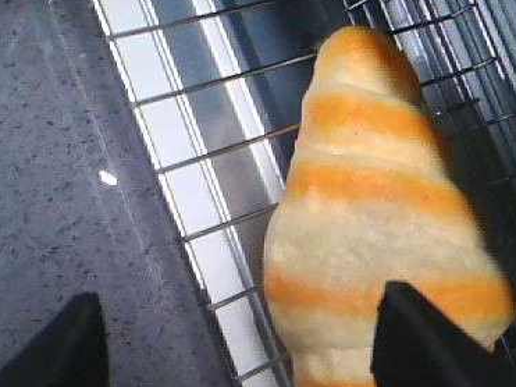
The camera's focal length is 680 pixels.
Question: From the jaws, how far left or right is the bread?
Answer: right by 0.039 m

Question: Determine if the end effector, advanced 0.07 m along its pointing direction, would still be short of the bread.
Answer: yes

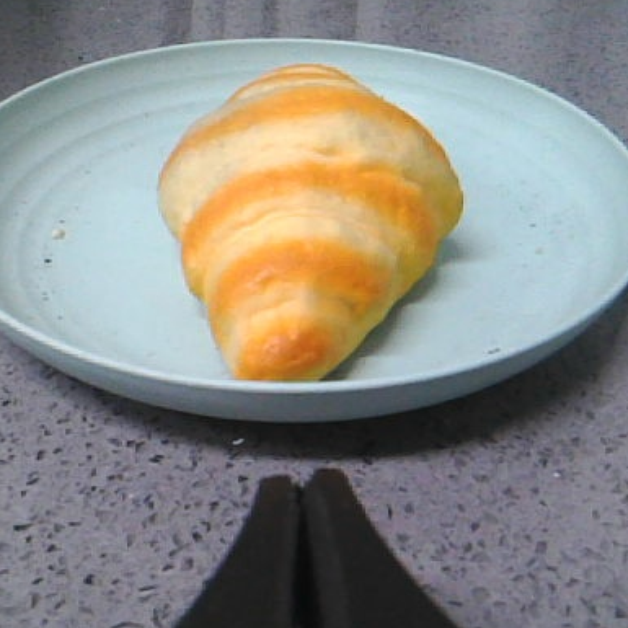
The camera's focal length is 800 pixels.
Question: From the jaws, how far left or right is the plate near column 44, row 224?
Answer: left by 0.081 m

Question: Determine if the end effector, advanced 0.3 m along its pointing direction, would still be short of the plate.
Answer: no

